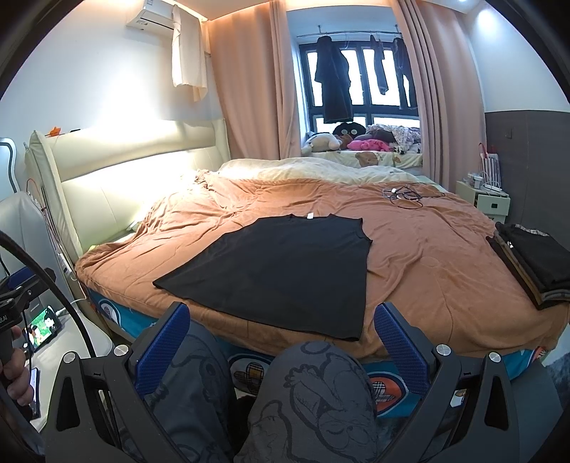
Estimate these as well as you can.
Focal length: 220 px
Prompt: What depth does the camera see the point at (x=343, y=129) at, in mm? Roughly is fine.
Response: 2149

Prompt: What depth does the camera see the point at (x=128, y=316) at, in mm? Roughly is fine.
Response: 501

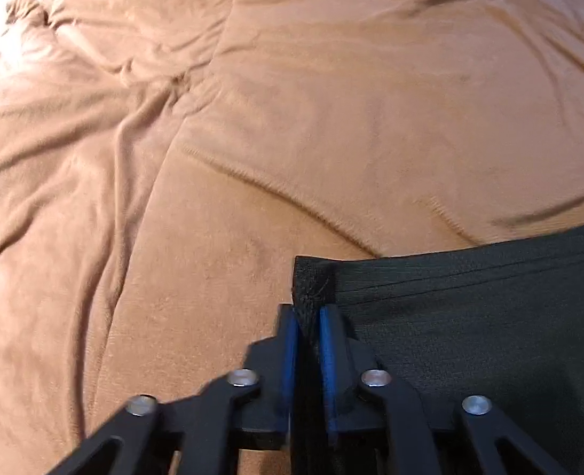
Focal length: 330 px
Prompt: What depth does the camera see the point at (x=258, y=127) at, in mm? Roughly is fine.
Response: 206

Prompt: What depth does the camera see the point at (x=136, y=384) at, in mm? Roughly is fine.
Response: 132

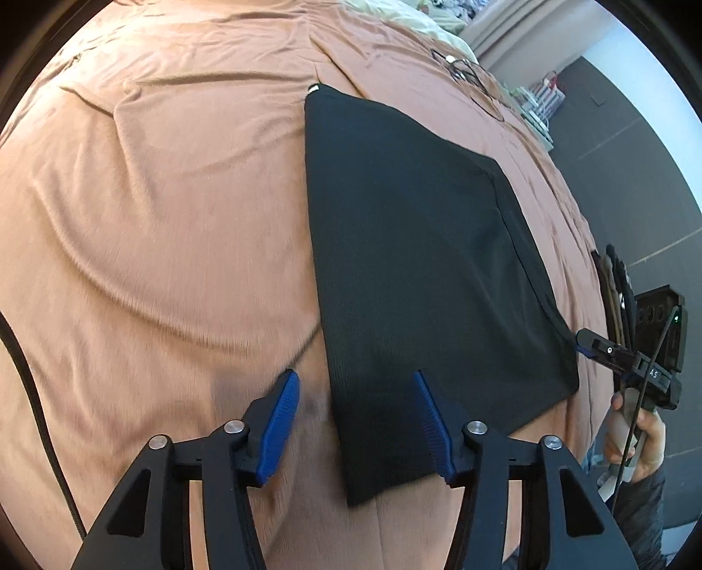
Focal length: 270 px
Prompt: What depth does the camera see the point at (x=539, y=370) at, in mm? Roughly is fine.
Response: 196

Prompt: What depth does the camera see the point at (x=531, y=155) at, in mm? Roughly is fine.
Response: 464

